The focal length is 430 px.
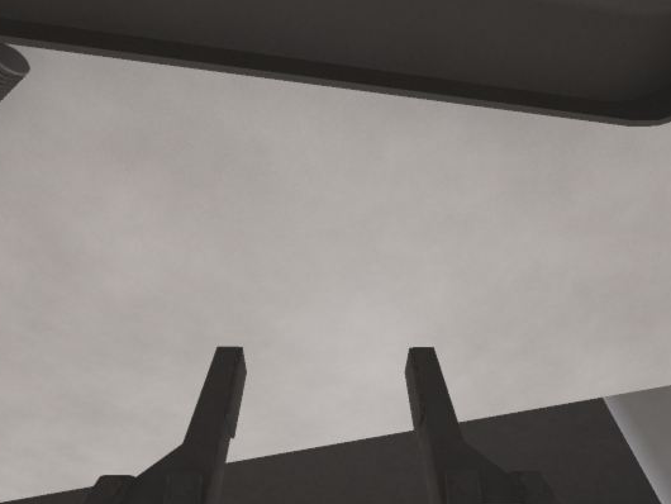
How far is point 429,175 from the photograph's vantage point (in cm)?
17.6

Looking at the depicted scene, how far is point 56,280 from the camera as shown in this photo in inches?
8.39

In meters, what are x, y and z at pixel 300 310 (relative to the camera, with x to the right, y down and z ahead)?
(-0.018, 0.031, 0.227)

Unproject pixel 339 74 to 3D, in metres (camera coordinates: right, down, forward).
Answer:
(0.001, -0.058, 0.136)

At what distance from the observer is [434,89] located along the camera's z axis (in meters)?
0.137

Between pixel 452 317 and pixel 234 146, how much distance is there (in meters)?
0.143

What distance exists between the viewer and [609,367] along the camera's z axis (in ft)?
0.855

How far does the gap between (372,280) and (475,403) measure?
0.435 feet

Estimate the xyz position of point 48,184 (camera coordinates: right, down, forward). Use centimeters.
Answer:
(-11.9, -2.8, 17.9)

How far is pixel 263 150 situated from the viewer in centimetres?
16.9

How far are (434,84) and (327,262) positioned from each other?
0.097 m

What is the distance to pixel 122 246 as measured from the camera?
20.0cm

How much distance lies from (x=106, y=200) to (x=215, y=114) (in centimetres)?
6.5

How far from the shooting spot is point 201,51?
5.36 inches

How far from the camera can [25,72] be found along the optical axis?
0.139 meters

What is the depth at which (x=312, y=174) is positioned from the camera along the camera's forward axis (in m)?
0.176
